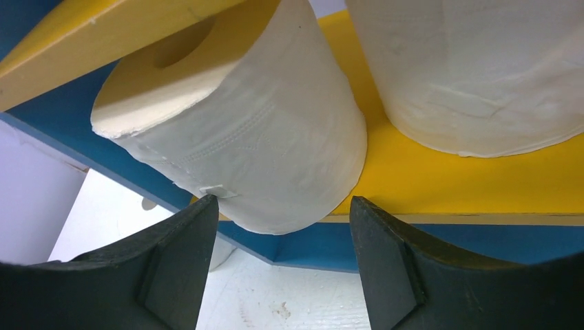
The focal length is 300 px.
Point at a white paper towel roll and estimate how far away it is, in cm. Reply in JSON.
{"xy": [237, 116], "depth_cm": 10.5}
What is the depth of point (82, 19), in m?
0.084
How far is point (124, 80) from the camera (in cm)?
12.9
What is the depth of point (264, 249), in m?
0.310
